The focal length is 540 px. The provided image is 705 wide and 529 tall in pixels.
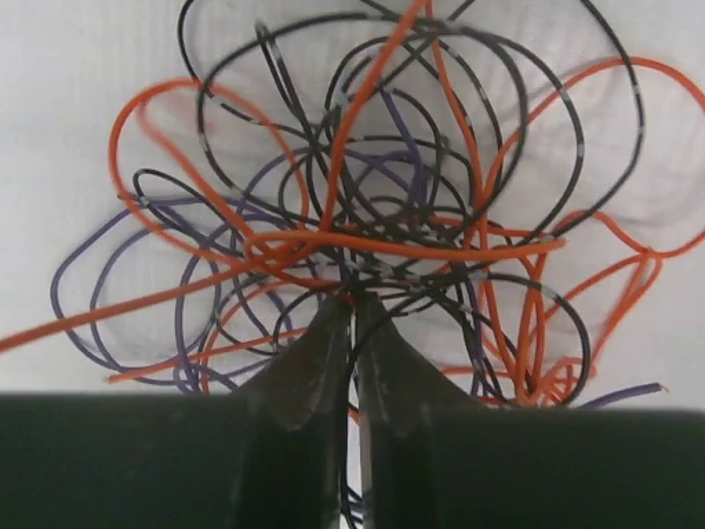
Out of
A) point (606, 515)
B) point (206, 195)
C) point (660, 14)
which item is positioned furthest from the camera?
point (206, 195)

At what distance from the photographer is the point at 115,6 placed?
15.9 cm

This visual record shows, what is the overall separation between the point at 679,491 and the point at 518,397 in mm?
163

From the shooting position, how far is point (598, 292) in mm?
179

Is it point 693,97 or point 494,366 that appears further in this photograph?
point 494,366

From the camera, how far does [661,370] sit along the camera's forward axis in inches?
7.44

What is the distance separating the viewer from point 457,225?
0.166m

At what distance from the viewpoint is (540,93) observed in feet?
0.518

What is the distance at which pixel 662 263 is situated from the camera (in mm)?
174

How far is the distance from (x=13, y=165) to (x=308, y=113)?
0.101 metres

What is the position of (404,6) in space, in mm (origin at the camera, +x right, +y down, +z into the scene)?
(15, -73, 152)

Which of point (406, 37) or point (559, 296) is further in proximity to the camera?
point (559, 296)

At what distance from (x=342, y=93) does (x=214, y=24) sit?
43mm

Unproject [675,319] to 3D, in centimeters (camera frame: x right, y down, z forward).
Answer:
(10.9, 1.8, 18.1)

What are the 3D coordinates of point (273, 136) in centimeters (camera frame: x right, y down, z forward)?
(-2.4, -4.0, 16.9)

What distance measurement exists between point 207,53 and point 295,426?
0.477ft

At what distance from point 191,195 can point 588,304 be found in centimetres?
13.6

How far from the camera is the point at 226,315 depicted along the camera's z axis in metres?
0.196

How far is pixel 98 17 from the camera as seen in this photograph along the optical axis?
161 mm

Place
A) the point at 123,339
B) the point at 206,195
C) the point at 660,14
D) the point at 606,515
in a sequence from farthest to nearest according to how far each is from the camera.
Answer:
the point at 123,339, the point at 206,195, the point at 660,14, the point at 606,515

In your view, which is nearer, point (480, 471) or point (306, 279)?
point (480, 471)

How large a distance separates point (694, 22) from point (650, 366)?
111 millimetres

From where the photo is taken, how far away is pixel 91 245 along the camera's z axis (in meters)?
0.189
